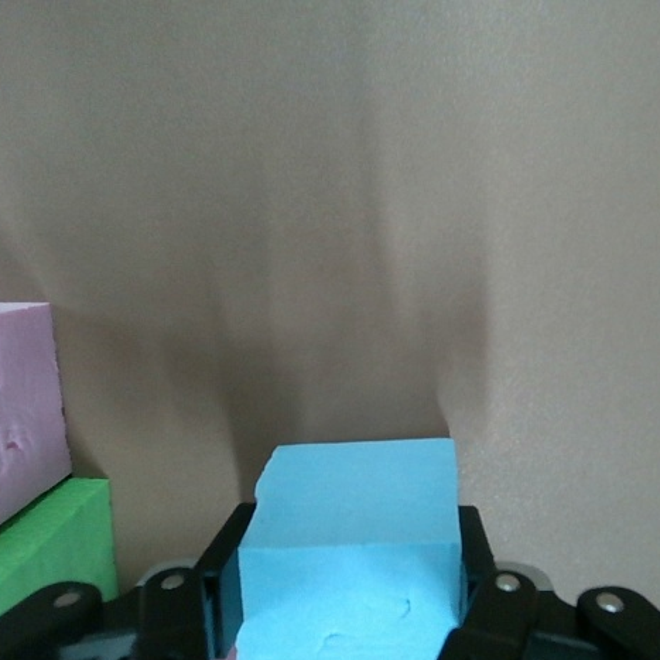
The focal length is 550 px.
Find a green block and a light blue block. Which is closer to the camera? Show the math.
Green block: pixel (57, 540), depth: about 15.9 cm
Light blue block: pixel (349, 551), depth: about 12.7 cm
Compare the depths: 12.7 < 15.9
Closer to the camera: light blue block
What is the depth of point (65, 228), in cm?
17.1
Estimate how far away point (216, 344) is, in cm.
17.8
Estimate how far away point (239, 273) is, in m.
0.17
